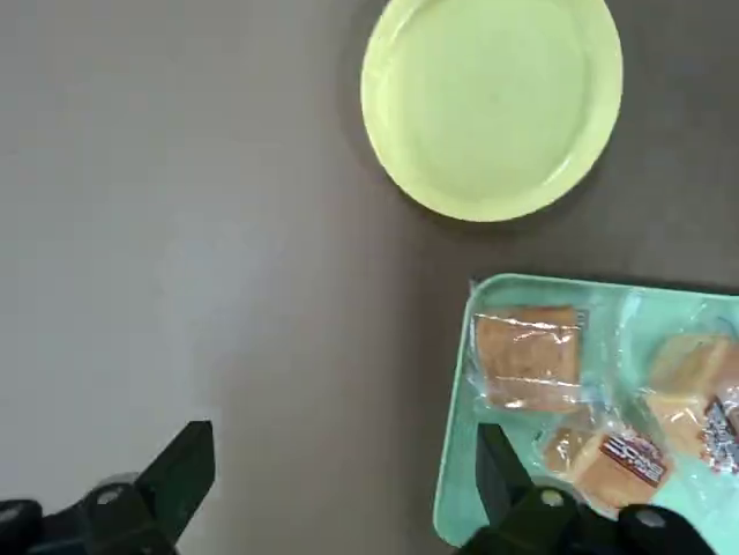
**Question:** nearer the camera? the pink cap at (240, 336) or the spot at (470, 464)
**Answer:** I'd need a view that shows the pink cap, and this one doesn't.

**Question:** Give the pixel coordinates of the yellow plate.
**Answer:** (492, 105)

